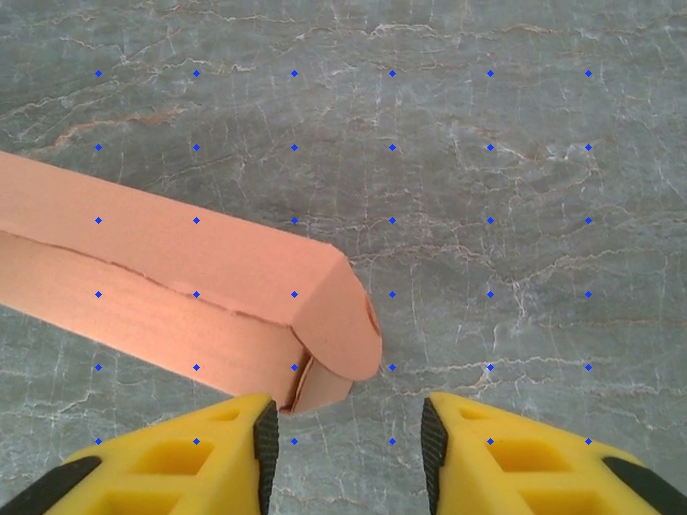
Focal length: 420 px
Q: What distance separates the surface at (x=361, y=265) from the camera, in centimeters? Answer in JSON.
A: {"estimate_cm": 22.8}
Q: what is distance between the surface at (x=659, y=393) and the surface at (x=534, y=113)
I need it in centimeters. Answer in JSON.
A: {"estimate_cm": 15.9}
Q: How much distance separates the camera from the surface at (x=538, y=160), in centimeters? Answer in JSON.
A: {"estimate_cm": 23.3}
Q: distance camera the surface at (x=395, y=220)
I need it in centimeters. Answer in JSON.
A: {"estimate_cm": 23.3}
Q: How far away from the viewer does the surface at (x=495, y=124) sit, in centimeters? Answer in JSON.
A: {"estimate_cm": 24.2}
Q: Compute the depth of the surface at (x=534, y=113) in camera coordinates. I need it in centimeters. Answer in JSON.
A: {"estimate_cm": 24.1}
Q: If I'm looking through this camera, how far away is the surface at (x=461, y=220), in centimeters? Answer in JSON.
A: {"estimate_cm": 22.9}
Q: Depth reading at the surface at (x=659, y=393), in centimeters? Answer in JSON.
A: {"estimate_cm": 19.6}
